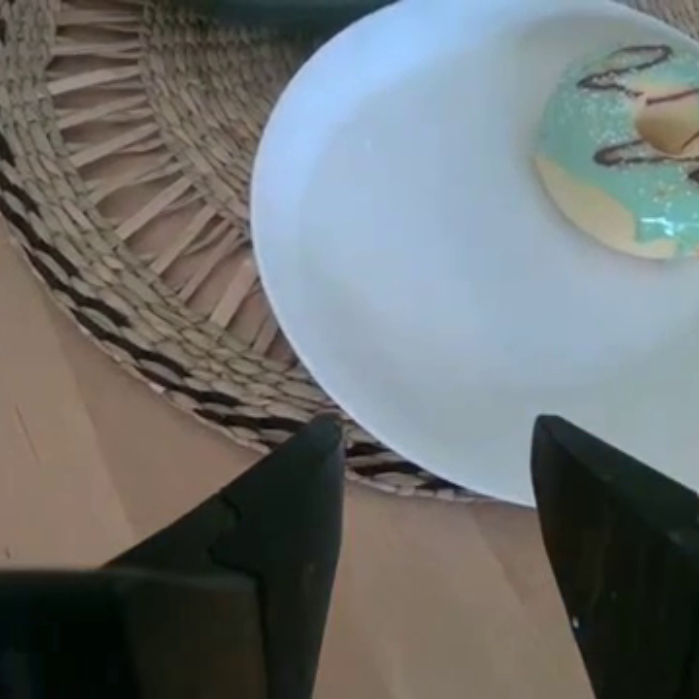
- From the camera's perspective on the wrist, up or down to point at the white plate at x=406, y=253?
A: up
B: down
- A
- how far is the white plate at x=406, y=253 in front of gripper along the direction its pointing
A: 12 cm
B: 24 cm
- A
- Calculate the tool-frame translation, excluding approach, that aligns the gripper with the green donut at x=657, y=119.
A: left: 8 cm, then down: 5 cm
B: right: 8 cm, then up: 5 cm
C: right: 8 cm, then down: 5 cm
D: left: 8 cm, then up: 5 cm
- B
